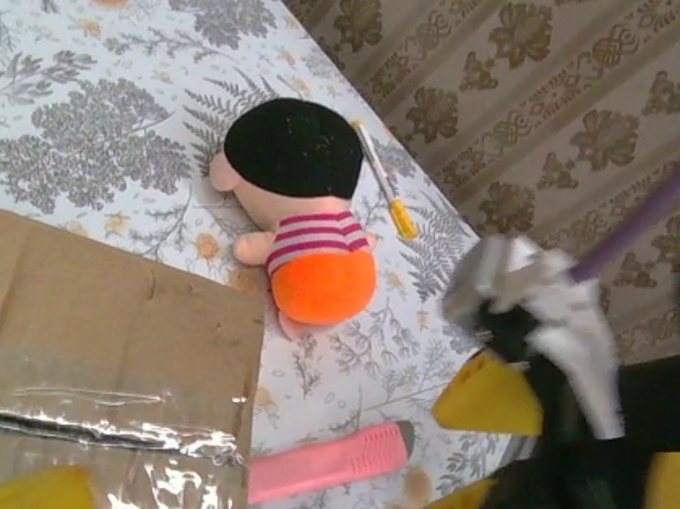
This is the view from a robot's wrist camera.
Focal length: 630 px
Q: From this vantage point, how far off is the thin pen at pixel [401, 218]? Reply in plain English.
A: The z-distance from the camera to the thin pen at pixel [401, 218] is 62.7cm.
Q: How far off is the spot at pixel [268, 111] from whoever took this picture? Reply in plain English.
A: The spot at pixel [268, 111] sits 46.8cm from the camera.
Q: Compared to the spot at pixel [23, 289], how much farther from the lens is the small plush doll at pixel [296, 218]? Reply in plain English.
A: From the viewpoint, the small plush doll at pixel [296, 218] is farther than the spot at pixel [23, 289] by approximately 25.9cm.
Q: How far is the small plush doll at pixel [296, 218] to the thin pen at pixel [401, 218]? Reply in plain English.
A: A string stretched from the small plush doll at pixel [296, 218] to the thin pen at pixel [401, 218] would measure 18.9cm.
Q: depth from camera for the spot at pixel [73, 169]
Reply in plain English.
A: The camera is separated from the spot at pixel [73, 169] by 43.6cm.
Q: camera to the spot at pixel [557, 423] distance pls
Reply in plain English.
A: The spot at pixel [557, 423] lies at roughly 24.1cm from the camera.
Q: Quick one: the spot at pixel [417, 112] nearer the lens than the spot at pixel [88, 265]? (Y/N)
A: N
